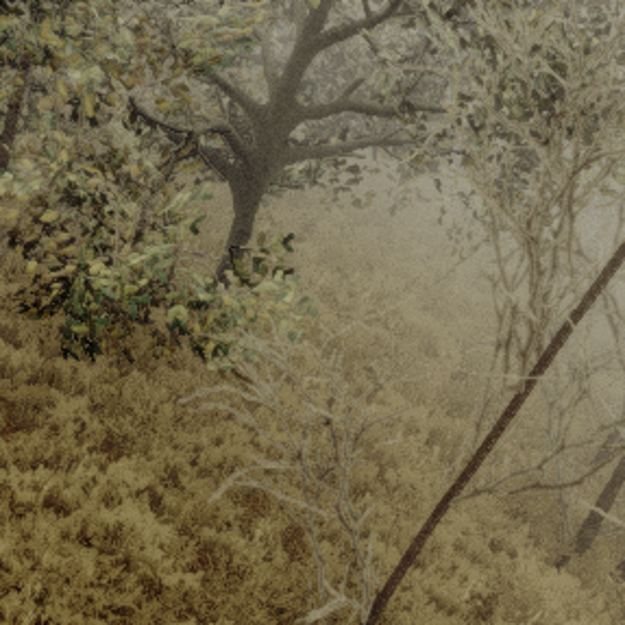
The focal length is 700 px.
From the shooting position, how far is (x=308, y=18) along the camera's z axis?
8.07 metres

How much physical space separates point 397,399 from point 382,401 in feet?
0.89

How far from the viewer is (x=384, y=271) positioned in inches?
576

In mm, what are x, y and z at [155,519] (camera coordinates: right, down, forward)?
(-1325, 1715, 5723)

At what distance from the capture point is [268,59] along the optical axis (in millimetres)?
8788

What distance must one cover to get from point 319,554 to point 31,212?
13.3ft

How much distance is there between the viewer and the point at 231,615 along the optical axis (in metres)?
5.36

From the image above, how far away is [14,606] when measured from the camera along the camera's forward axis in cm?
443

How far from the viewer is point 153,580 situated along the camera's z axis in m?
5.46

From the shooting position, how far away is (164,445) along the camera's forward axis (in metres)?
6.72

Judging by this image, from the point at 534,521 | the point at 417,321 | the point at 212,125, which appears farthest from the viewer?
the point at 417,321

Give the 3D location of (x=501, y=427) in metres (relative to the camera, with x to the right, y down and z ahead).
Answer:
(1.23, 0.76, 4.79)

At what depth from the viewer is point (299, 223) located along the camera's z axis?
1539 cm

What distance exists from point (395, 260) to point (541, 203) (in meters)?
11.2

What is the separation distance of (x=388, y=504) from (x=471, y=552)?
94cm

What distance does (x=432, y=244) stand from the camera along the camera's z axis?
18.4 m

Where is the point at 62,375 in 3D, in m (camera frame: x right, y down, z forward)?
(-2.61, 0.65, 6.99)

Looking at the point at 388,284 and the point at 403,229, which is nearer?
the point at 388,284

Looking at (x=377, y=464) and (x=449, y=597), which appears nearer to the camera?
(x=449, y=597)

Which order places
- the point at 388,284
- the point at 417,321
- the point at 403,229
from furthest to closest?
the point at 403,229 > the point at 388,284 > the point at 417,321

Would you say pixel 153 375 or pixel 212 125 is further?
pixel 153 375

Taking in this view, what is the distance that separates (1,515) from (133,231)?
2377 mm

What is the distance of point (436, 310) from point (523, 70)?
1040 centimetres
